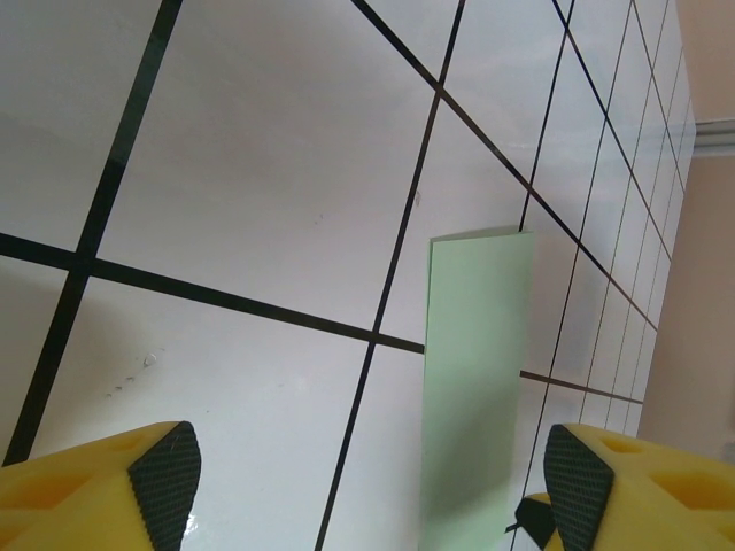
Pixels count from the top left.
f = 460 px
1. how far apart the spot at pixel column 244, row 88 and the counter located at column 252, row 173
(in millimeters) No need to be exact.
21 mm
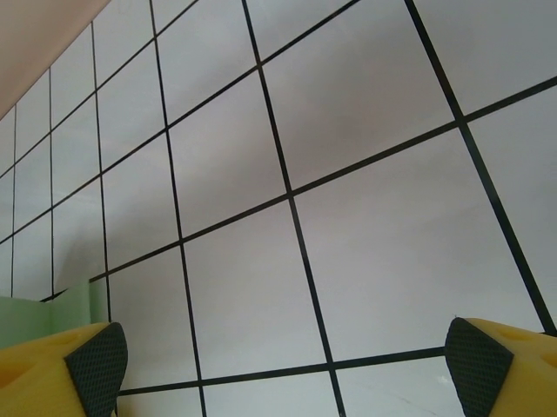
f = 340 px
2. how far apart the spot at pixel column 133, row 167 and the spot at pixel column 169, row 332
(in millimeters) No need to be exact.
150 mm
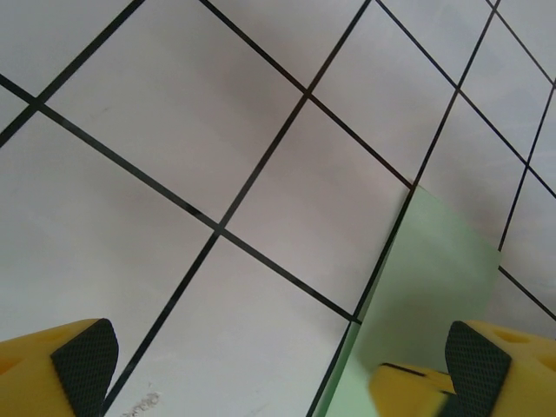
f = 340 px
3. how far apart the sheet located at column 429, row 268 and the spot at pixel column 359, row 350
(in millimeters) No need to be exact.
78 mm
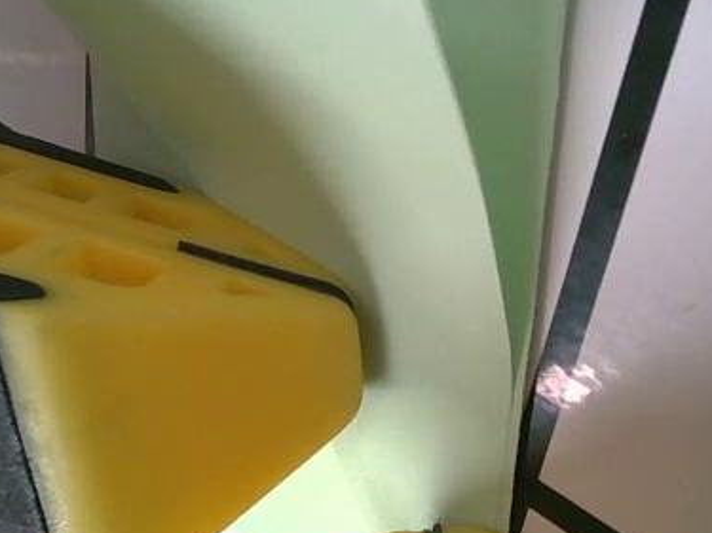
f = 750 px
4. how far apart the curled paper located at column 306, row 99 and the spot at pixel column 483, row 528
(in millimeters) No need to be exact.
56 mm
